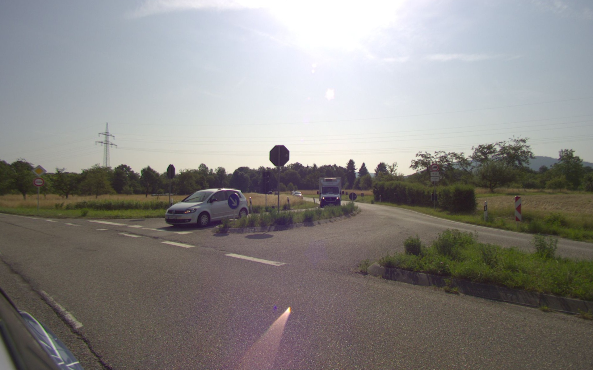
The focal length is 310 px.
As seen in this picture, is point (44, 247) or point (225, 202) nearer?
point (44, 247)

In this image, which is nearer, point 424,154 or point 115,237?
point 115,237

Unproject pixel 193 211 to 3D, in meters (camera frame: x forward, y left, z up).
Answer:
(12.31, 3.93, -1.09)

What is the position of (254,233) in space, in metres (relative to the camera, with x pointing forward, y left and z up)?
(10.88, 1.33, -1.70)

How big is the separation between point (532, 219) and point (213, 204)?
1461 centimetres

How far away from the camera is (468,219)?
16.0 metres

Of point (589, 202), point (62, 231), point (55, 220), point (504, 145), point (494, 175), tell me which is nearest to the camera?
point (62, 231)

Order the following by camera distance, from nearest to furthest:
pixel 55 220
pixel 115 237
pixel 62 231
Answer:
pixel 115 237
pixel 62 231
pixel 55 220

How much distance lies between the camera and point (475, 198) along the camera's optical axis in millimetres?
19456

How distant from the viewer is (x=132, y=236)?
1014 centimetres

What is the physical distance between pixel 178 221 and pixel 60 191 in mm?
71168

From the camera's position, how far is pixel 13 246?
848cm

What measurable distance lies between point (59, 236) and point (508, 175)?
52.3 metres

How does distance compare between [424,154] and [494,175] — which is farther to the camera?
[424,154]

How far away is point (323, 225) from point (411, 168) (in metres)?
48.8

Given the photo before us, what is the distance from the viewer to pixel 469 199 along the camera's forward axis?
19563 millimetres

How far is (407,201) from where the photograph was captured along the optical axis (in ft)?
104

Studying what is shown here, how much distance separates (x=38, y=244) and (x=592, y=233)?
1736cm

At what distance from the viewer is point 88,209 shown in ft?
69.2

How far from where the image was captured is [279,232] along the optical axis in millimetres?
11210

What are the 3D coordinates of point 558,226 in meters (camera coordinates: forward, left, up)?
(11.43, -9.88, -1.52)

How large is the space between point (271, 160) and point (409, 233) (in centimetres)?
635

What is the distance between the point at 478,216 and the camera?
17130 millimetres
